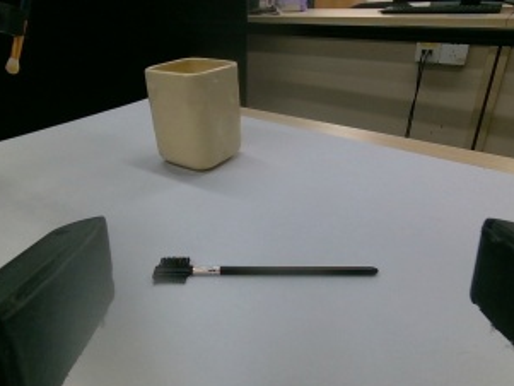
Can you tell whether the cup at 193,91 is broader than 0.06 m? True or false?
true
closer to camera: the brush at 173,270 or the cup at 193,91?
the brush
